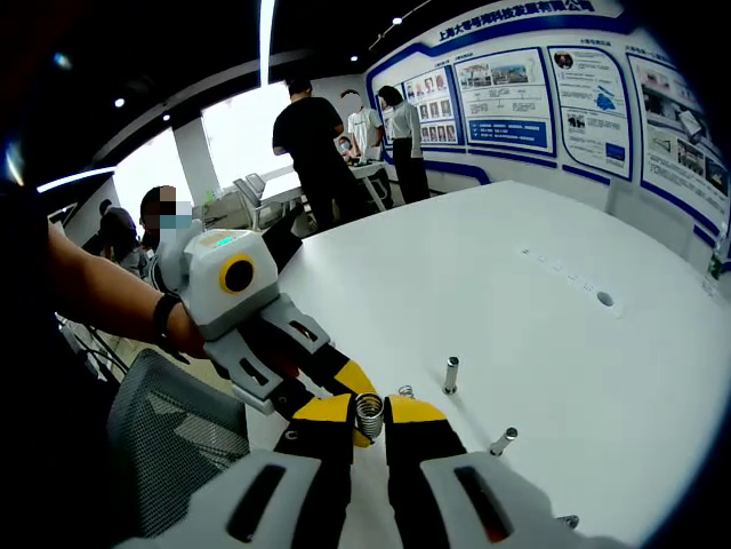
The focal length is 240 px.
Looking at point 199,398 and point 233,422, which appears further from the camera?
point 233,422

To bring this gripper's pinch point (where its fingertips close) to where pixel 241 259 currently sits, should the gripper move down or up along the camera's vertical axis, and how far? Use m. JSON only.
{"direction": "up", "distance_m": 0.077}

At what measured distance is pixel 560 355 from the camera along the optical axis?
0.238 meters

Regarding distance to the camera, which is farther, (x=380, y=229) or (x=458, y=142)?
(x=458, y=142)

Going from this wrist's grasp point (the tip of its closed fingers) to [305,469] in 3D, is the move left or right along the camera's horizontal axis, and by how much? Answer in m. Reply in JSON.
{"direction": "left", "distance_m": 0.021}

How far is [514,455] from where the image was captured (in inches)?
6.38

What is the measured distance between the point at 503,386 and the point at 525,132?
2.426m

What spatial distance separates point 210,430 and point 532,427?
0.378 meters

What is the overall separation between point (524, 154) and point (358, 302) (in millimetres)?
2386

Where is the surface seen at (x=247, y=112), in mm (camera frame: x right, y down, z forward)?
(-2188, -3023, 3079)

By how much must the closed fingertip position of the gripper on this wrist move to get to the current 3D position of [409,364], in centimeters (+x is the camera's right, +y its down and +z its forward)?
(4.6, 4.3, 16.9)

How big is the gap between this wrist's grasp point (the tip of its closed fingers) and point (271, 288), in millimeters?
113

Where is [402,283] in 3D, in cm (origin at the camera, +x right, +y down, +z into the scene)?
(6.0, 0.1, 44.3)

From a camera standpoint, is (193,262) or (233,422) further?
(233,422)

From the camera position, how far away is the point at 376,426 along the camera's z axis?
11.5 centimetres

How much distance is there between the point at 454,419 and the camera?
0.719 ft

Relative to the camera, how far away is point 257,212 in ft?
6.919

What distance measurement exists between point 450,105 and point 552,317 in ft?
10.005

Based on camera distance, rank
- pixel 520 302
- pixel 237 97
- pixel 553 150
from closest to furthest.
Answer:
pixel 520 302
pixel 553 150
pixel 237 97

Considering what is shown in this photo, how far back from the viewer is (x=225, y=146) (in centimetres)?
323.0

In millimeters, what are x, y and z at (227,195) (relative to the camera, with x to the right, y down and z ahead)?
(-2512, -1545, 3517)

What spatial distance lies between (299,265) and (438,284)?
1.129 feet

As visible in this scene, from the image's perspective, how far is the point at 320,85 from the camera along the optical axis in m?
3.319

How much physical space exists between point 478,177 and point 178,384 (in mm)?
3130

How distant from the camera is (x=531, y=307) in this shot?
0.321m

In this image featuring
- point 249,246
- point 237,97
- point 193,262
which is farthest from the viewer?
point 237,97

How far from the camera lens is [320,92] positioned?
339.5 cm
